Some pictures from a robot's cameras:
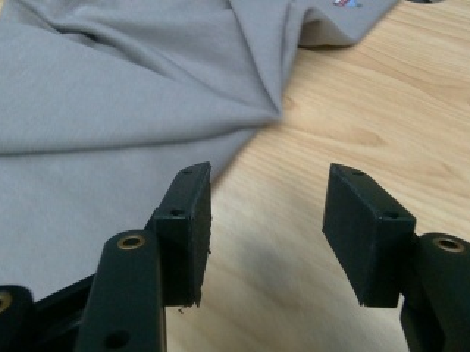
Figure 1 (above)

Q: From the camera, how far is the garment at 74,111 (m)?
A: about 0.166 m
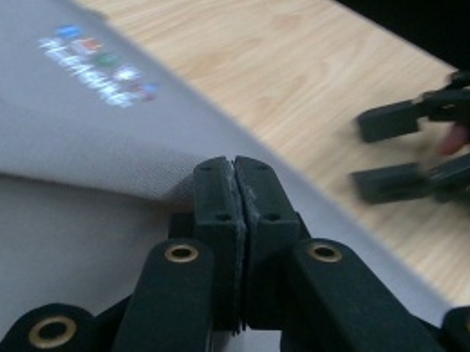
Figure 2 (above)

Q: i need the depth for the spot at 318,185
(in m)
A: about 0.269 m
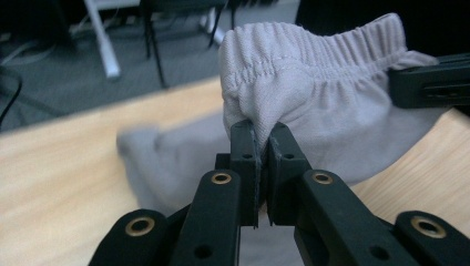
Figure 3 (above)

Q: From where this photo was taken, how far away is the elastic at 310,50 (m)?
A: about 0.132 m
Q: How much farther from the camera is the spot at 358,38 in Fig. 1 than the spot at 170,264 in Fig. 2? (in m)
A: 0.138 m
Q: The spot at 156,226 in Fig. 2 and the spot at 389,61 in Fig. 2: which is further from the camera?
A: the spot at 389,61 in Fig. 2
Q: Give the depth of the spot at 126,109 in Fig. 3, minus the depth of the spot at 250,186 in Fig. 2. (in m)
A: 0.246 m
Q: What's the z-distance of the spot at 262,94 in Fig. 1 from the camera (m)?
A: about 0.178 m
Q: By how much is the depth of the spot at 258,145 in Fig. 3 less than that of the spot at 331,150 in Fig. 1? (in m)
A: 0.062 m
